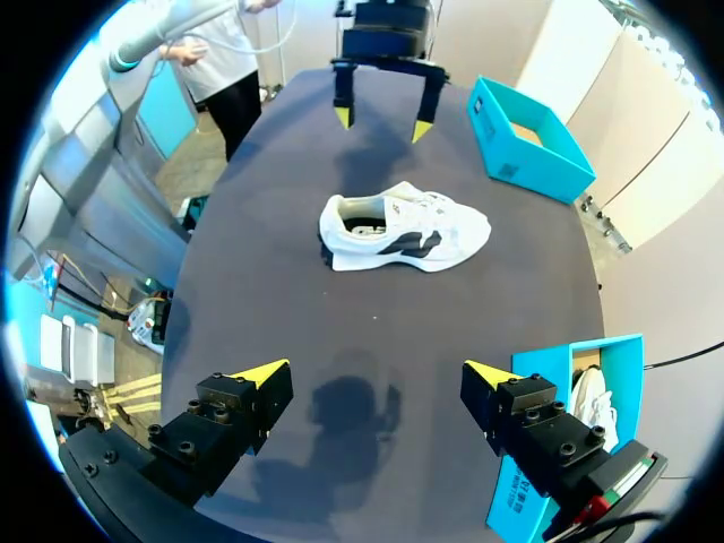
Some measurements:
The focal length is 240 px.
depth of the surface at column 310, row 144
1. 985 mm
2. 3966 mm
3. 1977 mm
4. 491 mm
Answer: 4
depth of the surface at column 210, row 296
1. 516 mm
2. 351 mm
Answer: 2
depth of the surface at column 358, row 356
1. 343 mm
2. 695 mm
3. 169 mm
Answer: 1
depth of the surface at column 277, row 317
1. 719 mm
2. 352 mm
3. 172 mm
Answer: 2
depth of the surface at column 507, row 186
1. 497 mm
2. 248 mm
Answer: 1
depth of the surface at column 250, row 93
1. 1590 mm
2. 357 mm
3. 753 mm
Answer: 3
